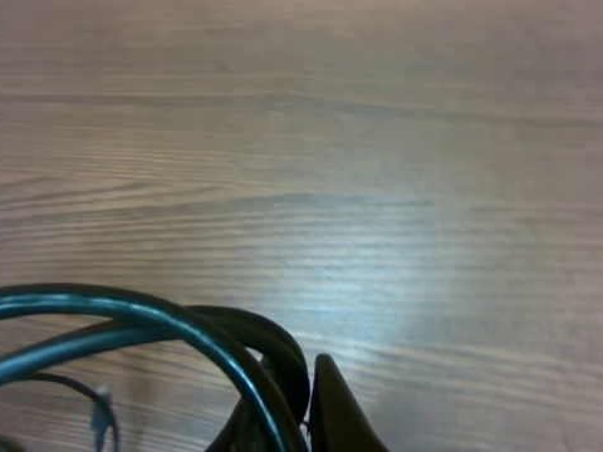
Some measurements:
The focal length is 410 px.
depth of point (499, 113)	367 millimetres
nearest to cam (point (222, 72)|point (439, 401))	point (439, 401)
point (37, 432) depth	334 millimetres
